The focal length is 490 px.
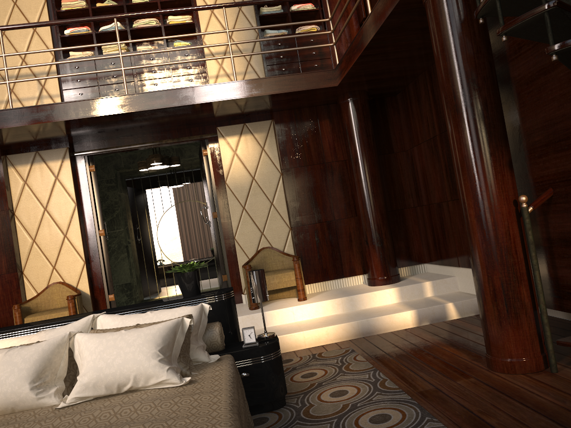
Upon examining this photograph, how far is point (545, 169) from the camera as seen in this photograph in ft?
8.68

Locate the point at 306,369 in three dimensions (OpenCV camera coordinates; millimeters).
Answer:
(145, 1053, 3341)

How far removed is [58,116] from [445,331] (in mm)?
3662

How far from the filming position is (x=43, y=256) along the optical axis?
488cm

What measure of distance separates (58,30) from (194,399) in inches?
183

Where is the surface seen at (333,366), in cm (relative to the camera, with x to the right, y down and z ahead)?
(32, 102, 330)

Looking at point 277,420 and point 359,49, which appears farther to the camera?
point 359,49

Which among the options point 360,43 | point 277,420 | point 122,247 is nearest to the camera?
point 277,420

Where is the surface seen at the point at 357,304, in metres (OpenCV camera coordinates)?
(0.65, 0.82, 4.49)

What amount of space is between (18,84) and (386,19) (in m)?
3.74

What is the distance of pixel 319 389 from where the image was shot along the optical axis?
2.89 m

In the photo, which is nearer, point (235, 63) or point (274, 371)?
point (274, 371)

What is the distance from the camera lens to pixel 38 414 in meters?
1.98

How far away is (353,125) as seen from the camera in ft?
16.0

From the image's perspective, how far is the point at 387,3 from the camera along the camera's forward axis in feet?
10.3

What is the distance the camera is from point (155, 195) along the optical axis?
6929 millimetres

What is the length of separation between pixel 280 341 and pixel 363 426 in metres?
1.70

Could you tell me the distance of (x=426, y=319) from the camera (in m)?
4.09

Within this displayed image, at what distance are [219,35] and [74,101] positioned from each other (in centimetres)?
173

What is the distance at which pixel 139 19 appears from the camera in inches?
216

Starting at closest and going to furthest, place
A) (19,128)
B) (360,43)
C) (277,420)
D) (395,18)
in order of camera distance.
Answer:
1. (277,420)
2. (395,18)
3. (360,43)
4. (19,128)

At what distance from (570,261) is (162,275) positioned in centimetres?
541
